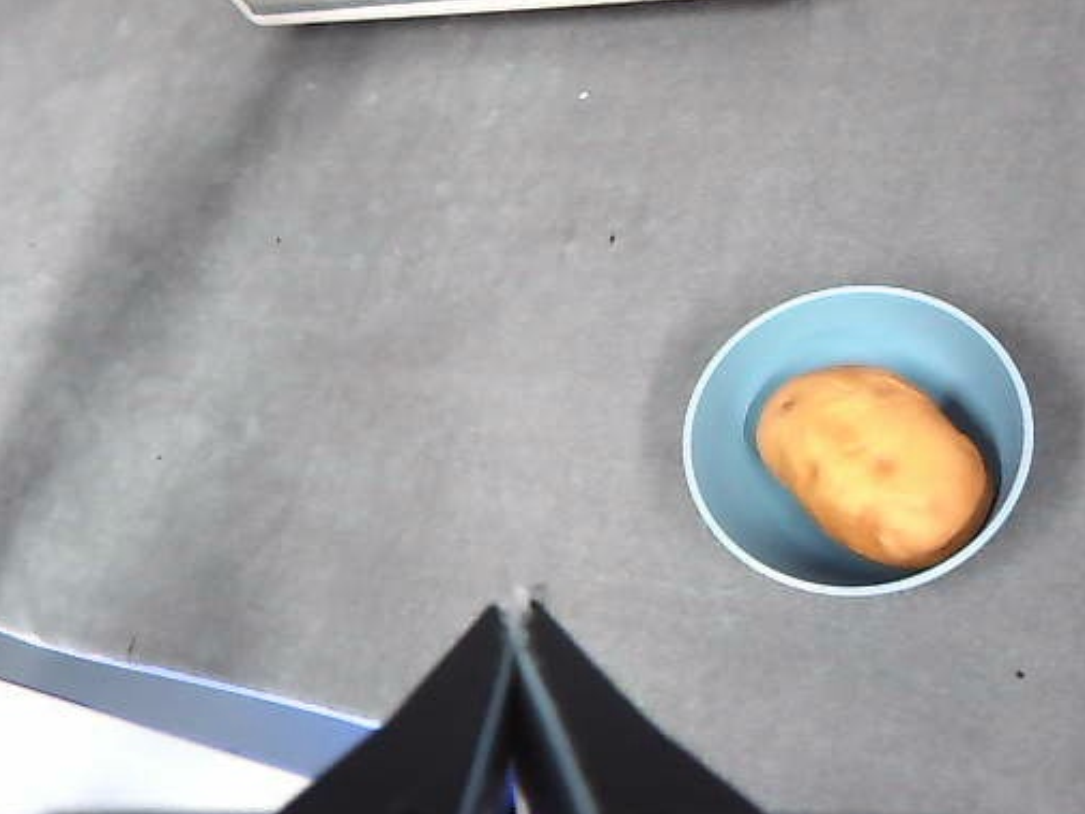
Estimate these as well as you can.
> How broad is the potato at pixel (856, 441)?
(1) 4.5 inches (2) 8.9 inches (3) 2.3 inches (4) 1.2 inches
3
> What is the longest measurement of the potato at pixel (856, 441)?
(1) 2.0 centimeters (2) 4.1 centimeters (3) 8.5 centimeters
3
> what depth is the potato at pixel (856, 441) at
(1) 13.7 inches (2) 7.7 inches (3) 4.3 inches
1
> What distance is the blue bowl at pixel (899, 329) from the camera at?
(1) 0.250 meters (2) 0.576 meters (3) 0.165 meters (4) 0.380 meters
4
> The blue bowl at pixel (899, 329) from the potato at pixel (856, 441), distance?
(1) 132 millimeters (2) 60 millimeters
2
